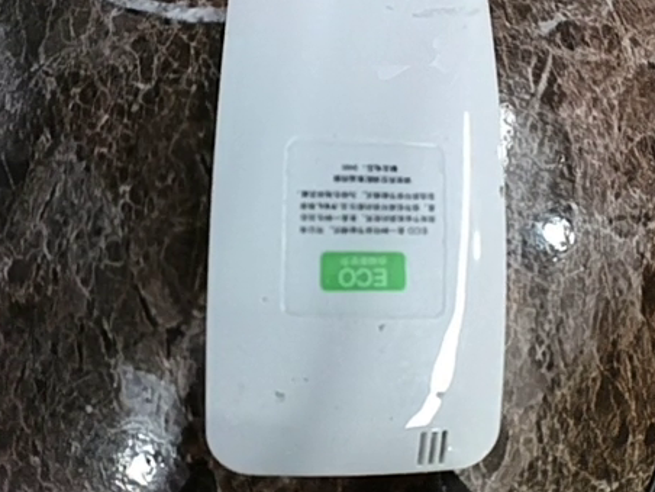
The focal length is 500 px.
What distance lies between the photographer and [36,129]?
0.321ft

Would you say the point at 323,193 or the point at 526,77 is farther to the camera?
the point at 526,77

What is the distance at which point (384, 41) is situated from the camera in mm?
89

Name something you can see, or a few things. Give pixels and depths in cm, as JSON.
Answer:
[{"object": "green ECO label", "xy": [364, 272], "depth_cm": 8.5}]

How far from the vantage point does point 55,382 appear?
0.10 metres

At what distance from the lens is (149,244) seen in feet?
0.33

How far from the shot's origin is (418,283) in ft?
0.28

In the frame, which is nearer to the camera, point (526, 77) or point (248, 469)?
point (248, 469)

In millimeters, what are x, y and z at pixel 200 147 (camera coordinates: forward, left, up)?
(101, 27, 21)

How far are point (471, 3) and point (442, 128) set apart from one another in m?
0.03

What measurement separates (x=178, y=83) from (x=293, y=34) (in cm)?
3.0

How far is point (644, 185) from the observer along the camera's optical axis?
0.11 metres

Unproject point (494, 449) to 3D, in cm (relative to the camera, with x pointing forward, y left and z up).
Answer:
(10.3, -3.8, -4.7)

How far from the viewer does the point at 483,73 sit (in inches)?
3.58

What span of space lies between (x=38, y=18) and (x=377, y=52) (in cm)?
8.4

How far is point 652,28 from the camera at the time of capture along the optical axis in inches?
4.56

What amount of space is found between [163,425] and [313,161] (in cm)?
6.3
